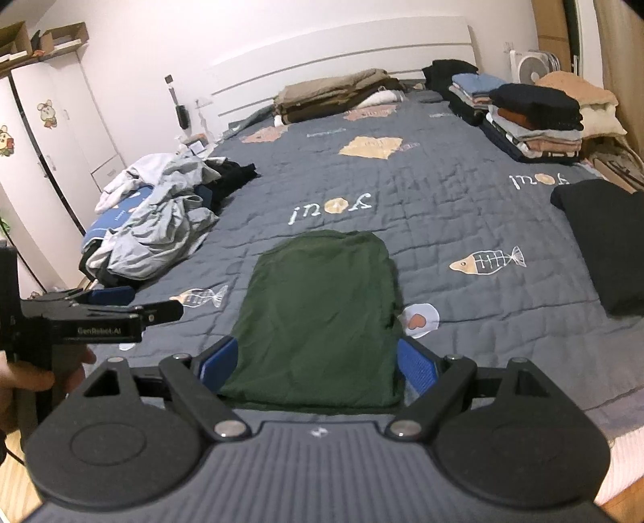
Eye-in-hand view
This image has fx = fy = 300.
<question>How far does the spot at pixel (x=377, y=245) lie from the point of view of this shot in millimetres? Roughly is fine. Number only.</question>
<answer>475</answer>
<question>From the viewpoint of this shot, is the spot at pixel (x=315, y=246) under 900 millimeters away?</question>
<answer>yep</answer>
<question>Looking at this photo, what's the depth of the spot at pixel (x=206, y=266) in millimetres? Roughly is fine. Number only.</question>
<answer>641</answer>
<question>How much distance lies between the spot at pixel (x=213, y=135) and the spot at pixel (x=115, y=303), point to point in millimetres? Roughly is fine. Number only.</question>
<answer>2026</answer>
